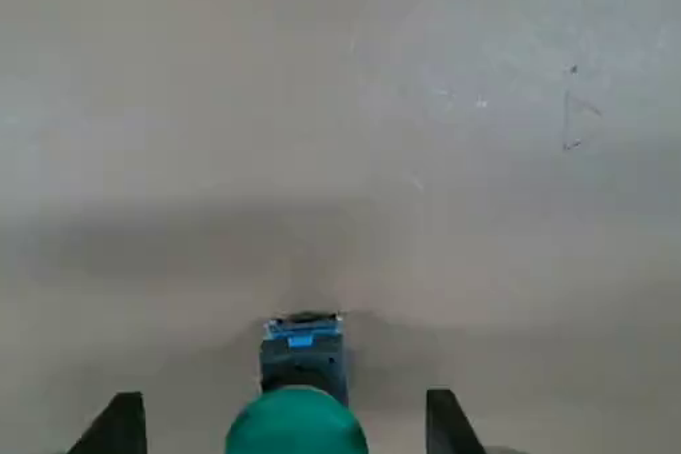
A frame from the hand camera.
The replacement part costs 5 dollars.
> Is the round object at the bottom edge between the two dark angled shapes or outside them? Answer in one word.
Between
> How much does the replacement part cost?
5 dollars
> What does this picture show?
A round green object and a dark block with blue parts sit between two black gripper fingers, above a plain greyish surface.
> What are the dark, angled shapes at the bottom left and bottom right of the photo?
Gripper fingers
